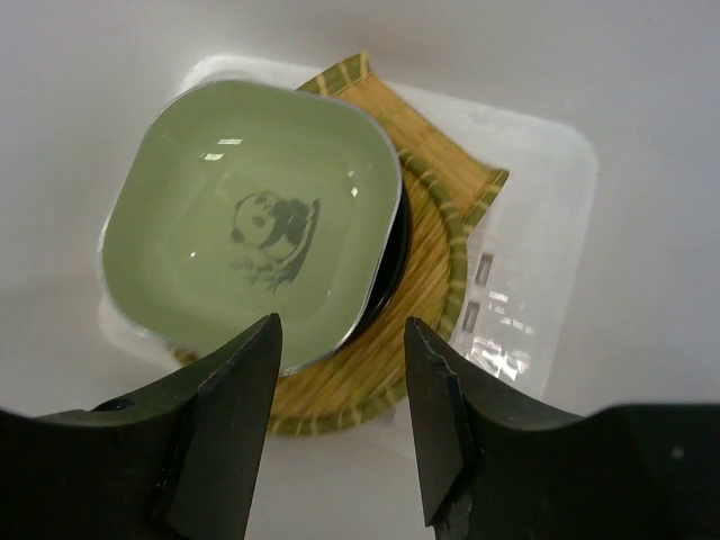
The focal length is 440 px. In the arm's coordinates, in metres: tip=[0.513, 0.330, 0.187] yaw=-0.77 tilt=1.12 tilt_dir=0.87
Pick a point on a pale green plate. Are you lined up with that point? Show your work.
Pale green plate: at (253, 231)
Spot straight below the gripper: (371, 343)
Offset right in the picture ≈ -0.067 m
Offset up in the picture ≈ 0.063 m
Picture right, in the arm's axes = (cos(yaw), sin(yaw)) = (cos(-0.77), sin(-0.77)) = (0.718, -0.696)
Picture up, in the arm's axes = (-sin(yaw), cos(yaw)) = (0.696, 0.718)
Move = offset right × picture right + offset up × picture up = -0.067 × (0.718, -0.696) + 0.063 × (0.696, 0.718) = (-0.004, 0.092) m
Goal = tip + move = (0.513, 0.330) + (-0.004, 0.092) = (0.509, 0.422) m
Length of the move = √((-0.004)² + 0.092²) = 0.092 m
Lined up (within 0.02 m)? 0.092 ≥ 0.02, so no
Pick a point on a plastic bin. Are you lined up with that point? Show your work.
Plastic bin: at (540, 224)
Spot straight below the gripper: (371, 343)
Offset right in the picture ≈ 0.102 m
Offset up in the picture ≈ 0.078 m
Picture right, in the arm's axes = (cos(yaw), sin(yaw)) = (cos(-0.77), sin(-0.77)) = (0.718, -0.696)
Picture up, in the arm's axes = (-sin(yaw), cos(yaw)) = (0.696, 0.718)
Move = offset right × picture right + offset up × picture up = 0.102 × (0.718, -0.696) + 0.078 × (0.696, 0.718) = (0.128, -0.015) m
Goal = tip + move = (0.513, 0.330) + (0.128, -0.015) = (0.641, 0.315) m
Length of the move = √(0.128² + (-0.015)²) = 0.129 m
Lined up (within 0.02 m)? 0.129 ≥ 0.02, so no
